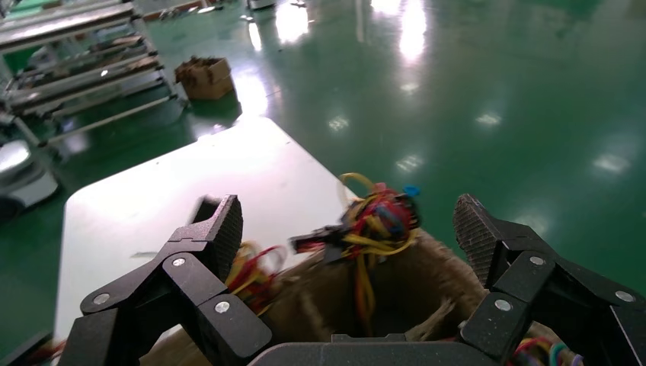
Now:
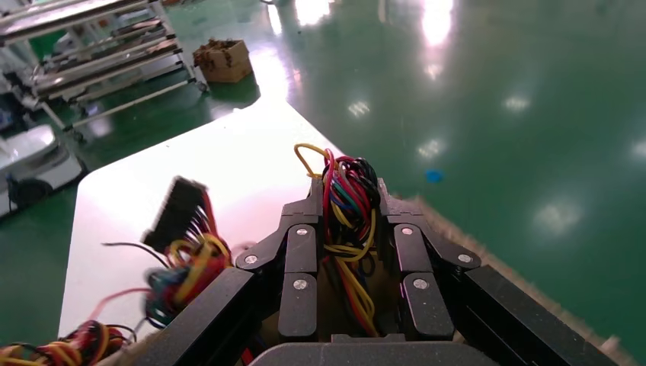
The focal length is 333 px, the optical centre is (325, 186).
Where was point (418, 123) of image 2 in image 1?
[397, 139]
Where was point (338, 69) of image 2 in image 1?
[319, 87]
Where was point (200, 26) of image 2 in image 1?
[180, 42]
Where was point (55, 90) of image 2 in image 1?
[30, 105]
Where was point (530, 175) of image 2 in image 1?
[502, 188]
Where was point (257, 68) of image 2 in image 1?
[239, 85]
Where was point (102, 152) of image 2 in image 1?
[79, 169]
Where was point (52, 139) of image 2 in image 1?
[27, 155]
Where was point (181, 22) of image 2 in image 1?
[161, 38]
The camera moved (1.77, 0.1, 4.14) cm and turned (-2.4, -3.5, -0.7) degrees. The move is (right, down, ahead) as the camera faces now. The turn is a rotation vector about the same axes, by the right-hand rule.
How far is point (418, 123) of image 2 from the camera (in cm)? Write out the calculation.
Match in image 1: (397, 139)
Lens distortion: small
Without the rotation = (397, 139) rotated by (2.4, 3.5, 0.7) degrees = (420, 125)
Parallax in x = 420 - 418 = 2 px, too small to triangulate
Depth by eye: about 176.8 cm
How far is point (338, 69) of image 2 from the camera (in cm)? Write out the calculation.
Match in image 1: (319, 87)
Lens distortion: small
Without the rotation = (319, 87) rotated by (2.4, 3.5, 0.7) degrees = (341, 72)
Parallax in x = 341 - 338 = 3 px, too small to triangulate
Depth by eye: about 245.3 cm
